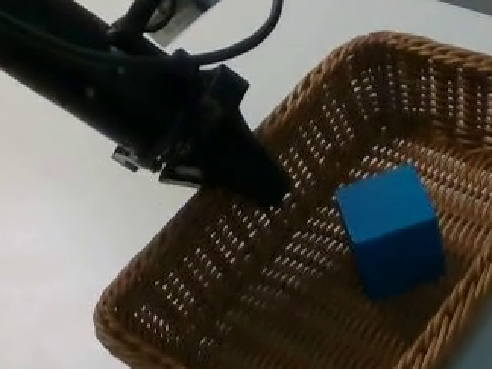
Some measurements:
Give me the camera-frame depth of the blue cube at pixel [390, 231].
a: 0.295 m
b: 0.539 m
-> b
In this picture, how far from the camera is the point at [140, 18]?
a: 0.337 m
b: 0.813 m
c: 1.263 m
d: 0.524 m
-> d
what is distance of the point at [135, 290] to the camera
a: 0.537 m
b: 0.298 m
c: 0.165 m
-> a
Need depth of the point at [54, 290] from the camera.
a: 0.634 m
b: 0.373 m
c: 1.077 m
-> a
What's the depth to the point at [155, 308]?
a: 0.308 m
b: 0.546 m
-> b
